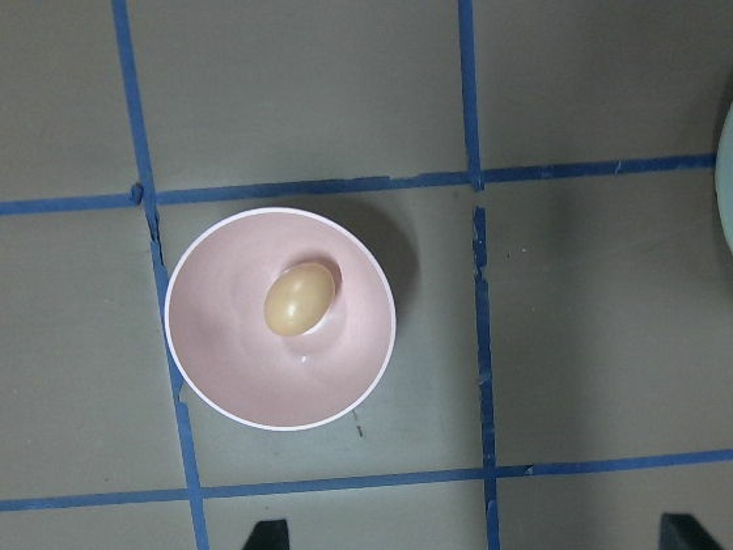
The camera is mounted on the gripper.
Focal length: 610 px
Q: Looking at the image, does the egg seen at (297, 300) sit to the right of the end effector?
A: nope
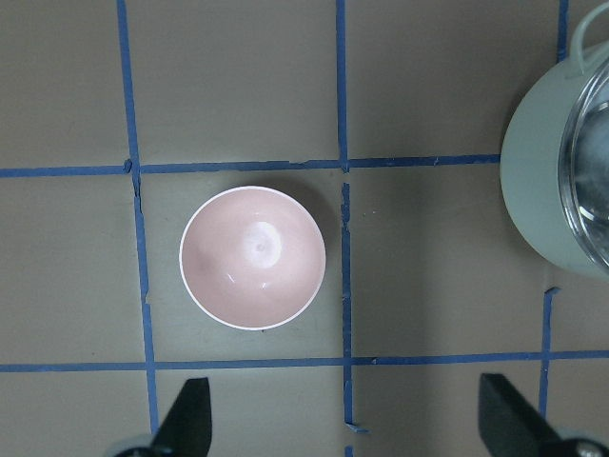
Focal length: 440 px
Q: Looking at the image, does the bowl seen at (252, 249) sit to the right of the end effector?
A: nope
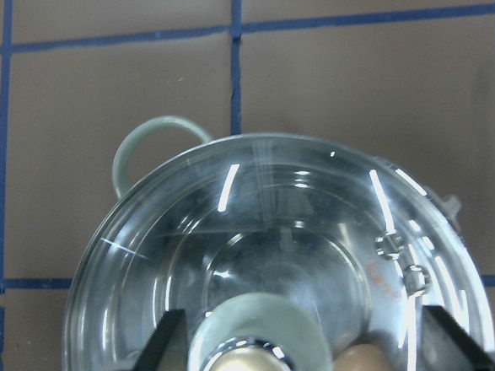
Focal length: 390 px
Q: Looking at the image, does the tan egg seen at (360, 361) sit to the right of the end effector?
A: yep
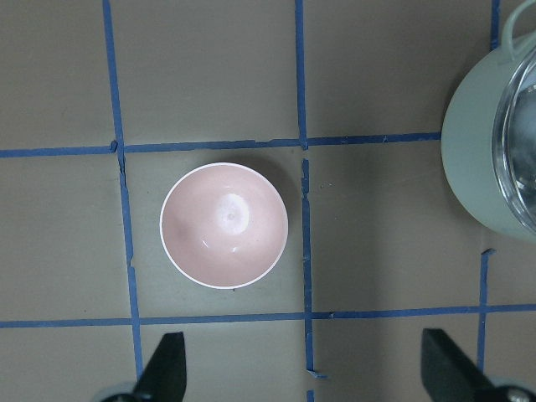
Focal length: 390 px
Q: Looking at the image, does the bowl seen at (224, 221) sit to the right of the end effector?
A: nope
